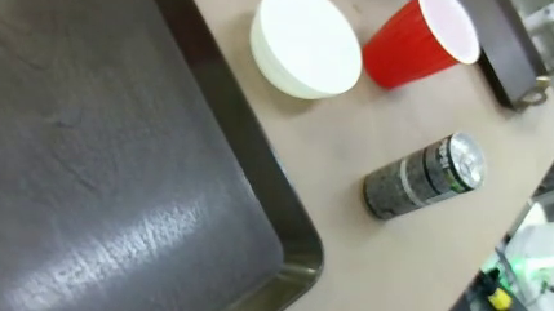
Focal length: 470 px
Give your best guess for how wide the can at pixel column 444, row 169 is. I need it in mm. 50 millimeters.
